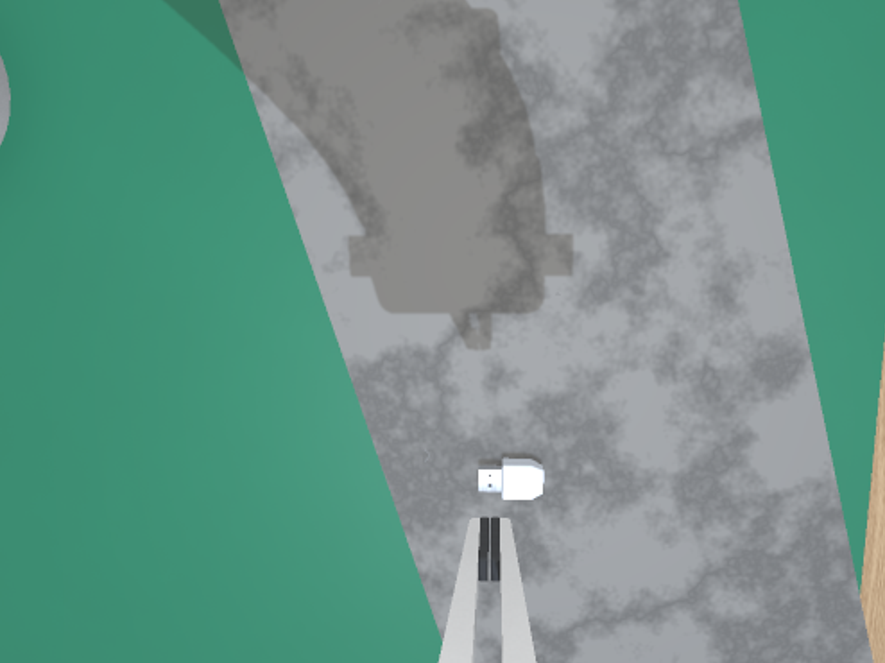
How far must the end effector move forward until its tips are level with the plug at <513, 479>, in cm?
9.1 cm.

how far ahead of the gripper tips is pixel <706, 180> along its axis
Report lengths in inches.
Approx. 3.9 in.

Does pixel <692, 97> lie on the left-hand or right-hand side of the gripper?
Going by the photo, right.

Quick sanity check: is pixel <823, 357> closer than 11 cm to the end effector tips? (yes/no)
no

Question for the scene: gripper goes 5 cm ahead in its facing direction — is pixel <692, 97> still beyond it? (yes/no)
yes

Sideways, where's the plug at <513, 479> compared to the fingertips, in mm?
Something like 10 mm right.

